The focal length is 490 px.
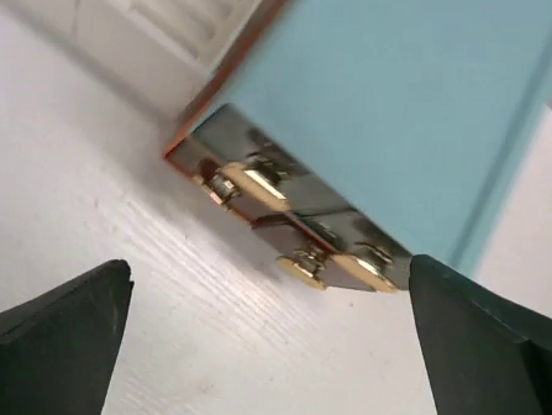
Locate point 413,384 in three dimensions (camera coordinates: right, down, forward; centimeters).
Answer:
(11.8, 15.3, 41.7)

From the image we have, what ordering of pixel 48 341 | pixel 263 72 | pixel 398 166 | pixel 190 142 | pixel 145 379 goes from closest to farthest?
pixel 48 341 → pixel 263 72 → pixel 398 166 → pixel 190 142 → pixel 145 379

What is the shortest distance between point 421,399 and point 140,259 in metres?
0.269

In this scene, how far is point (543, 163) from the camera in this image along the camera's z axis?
0.514 m

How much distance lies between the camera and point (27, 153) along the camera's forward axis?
1.015ft

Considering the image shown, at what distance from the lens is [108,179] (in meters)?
0.328

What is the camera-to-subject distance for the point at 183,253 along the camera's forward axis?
34.5cm

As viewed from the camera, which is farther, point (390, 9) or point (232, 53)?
point (232, 53)

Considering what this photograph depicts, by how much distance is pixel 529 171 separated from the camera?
50.4 cm

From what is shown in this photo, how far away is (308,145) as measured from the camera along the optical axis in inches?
8.94

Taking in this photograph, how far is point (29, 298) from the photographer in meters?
0.302

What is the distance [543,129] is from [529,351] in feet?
1.699

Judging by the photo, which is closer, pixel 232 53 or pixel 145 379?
pixel 232 53

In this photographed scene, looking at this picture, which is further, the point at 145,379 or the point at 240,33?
the point at 145,379

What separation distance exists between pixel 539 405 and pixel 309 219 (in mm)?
211

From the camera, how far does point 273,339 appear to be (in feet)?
1.205

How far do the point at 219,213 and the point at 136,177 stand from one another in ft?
0.209

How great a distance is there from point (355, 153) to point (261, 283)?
16.1 cm

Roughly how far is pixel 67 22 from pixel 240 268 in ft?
0.650

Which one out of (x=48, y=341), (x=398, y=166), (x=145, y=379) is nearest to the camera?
(x=48, y=341)

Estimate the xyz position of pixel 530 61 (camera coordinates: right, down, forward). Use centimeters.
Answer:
(15.9, -9.1, 29.9)

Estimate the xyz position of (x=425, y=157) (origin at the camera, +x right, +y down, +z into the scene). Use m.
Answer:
(0.079, -0.027, 0.258)

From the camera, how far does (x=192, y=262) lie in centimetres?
34.7
